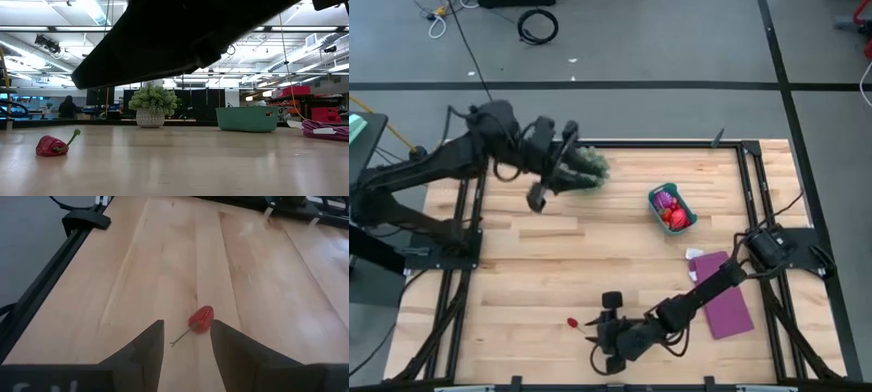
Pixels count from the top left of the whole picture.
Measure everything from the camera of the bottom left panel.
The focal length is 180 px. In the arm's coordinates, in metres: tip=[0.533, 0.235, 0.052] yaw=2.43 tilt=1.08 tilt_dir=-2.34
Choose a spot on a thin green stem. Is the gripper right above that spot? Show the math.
Thin green stem: at (193, 326)
Where the gripper would land: (177, 360)
Offset right in the picture ≈ 0.015 m
Offset up in the picture ≈ 0.031 m
Picture right, in the arm's axes = (cos(yaw), sin(yaw)) = (cos(2.43), sin(2.43)) = (-0.757, 0.653)
Picture up, in the arm's axes = (-sin(yaw), cos(yaw)) = (-0.653, -0.757)
Move = offset right × picture right + offset up × picture up = 0.015 × (-0.757, 0.653) + 0.031 × (-0.653, -0.757) = (-0.032, -0.014) m
Goal = tip + move = (0.533, 0.235) + (-0.032, -0.014) = (0.501, 0.221) m
Distance to move = √((-0.032)² + (-0.014)²) = 0.035 m
Lined up (within 0.02 m)? 0.035 ≥ 0.02, so no
